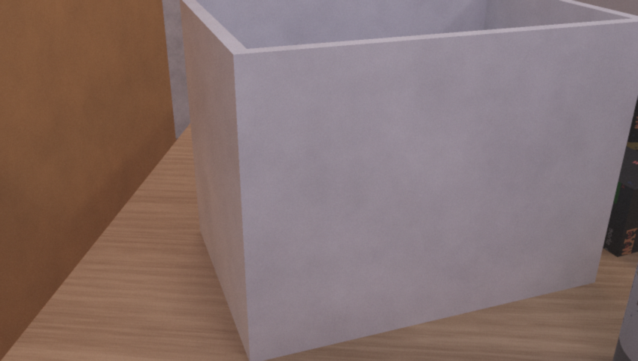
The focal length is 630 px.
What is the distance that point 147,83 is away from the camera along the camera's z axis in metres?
1.122

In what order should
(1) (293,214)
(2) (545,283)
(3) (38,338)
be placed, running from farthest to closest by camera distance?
(2) (545,283) → (3) (38,338) → (1) (293,214)

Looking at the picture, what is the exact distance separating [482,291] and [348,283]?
11.9cm

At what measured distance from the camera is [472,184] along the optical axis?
447 mm

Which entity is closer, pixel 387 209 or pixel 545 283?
pixel 387 209

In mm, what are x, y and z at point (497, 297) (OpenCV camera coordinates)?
(142, 93, 503)

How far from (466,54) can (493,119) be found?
54mm

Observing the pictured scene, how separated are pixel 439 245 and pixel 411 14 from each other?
0.238m

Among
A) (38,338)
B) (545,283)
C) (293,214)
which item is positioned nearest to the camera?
(293,214)

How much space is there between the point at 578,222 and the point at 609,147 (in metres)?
0.064

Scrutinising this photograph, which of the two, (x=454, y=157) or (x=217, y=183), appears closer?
(x=454, y=157)

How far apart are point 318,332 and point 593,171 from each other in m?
0.242

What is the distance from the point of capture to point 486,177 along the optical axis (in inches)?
17.67

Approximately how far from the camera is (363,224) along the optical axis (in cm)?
42.9

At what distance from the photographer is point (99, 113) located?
0.930 meters

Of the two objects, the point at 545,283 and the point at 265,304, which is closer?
the point at 265,304

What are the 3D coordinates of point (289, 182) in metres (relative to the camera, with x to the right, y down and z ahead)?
(-0.019, 0.001, 0.396)

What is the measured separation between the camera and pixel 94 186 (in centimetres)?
92.3

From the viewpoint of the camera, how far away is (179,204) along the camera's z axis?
66.1cm

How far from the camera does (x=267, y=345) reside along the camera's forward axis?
444 mm

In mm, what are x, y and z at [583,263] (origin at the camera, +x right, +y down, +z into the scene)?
(218, 69, 522)

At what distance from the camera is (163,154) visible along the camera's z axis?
1.224m

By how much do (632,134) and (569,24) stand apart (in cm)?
34.9
